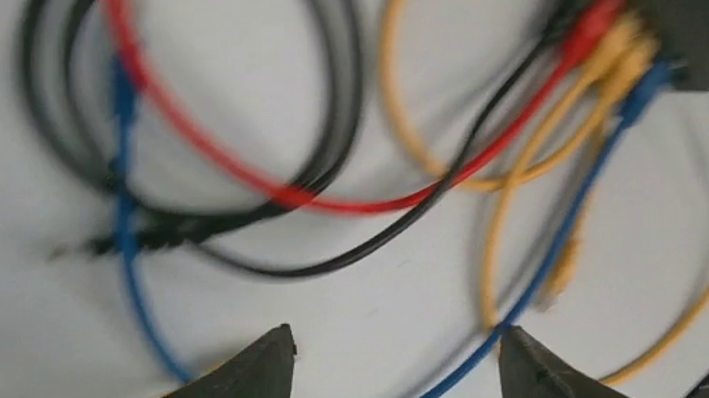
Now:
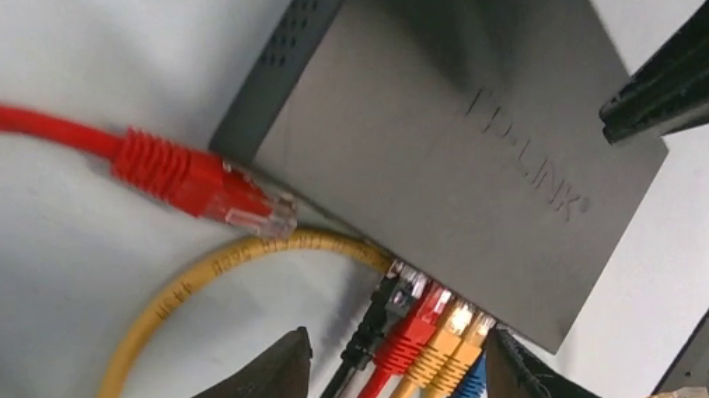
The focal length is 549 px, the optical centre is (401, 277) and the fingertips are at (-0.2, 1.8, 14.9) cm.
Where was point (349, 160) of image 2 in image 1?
out of view
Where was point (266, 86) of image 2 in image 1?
out of view
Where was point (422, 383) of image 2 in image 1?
[595, 82]
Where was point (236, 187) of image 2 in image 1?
out of view
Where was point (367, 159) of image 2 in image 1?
out of view
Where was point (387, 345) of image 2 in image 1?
[569, 39]
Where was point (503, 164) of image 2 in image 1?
out of view
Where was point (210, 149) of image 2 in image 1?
out of view
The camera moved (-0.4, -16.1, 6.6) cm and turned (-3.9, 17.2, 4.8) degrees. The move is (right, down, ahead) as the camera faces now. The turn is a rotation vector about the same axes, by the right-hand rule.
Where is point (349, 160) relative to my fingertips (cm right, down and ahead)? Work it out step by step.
Match in image 1: out of view, so can't triangulate
Depth by eye ≈ 14.7 cm
Right of the camera = (x − centre x) × depth ÷ focal length = (349 − 401) × 14.7 ÷ 549 = -1.4 cm
Down from the camera = (y − centre y) × depth ÷ focal length = (160 − 277) × 14.7 ÷ 549 = -3.1 cm
Offset = (right, down, depth) − fingertips = (-1.4, -3.1, 14.7) − (-0.2, 1.8, 14.9) = (-1.2, -4.9, -0.2) cm
Between the fingers? no
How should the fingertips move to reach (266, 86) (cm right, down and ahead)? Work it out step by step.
Match in image 1: out of view, so can't triangulate
Depth by eye ≈ 13.9 cm
Right of the camera = (x − centre x) × depth ÷ focal length = (266 − 401) × 13.9 ÷ 549 = -3.4 cm
Down from the camera = (y − centre y) × depth ÷ focal length = (86 − 277) × 13.9 ÷ 549 = -4.8 cm
Offset = (right, down, depth) − fingertips = (-3.4, -4.8, 13.9) − (-0.2, 1.8, 14.9) = (-3.2, -6.6, -1.0) cm
Between the fingers? no
